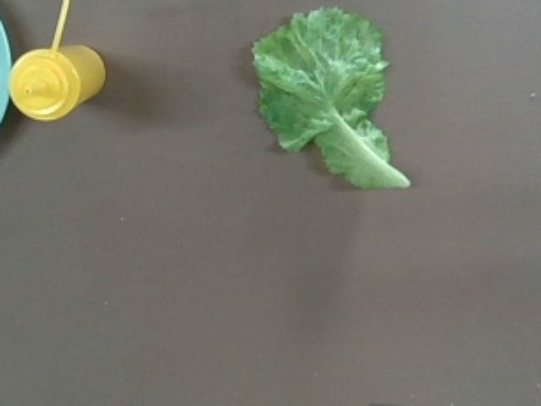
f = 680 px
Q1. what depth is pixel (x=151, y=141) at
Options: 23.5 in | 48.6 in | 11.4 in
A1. 23.5 in

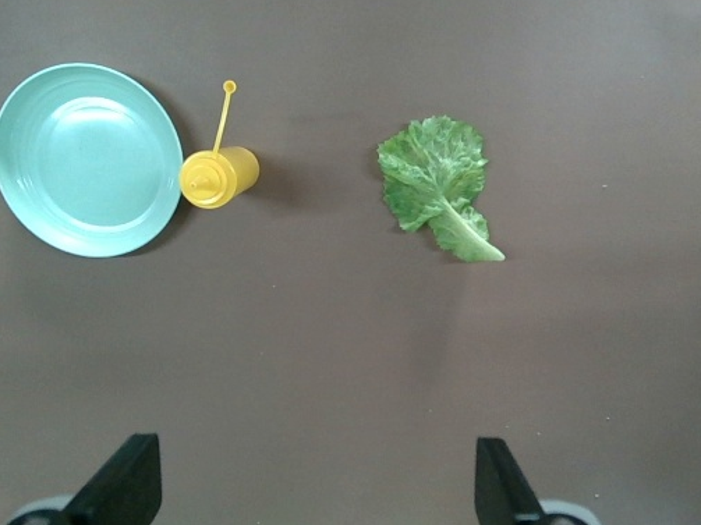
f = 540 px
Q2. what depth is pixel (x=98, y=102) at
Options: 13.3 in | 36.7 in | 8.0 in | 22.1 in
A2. 22.1 in

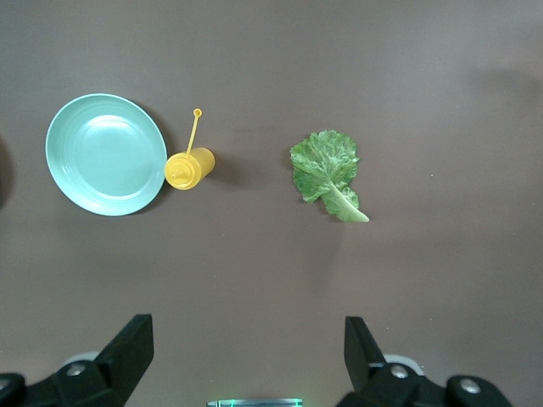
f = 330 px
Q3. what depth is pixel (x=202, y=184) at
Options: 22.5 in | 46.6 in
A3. 22.5 in

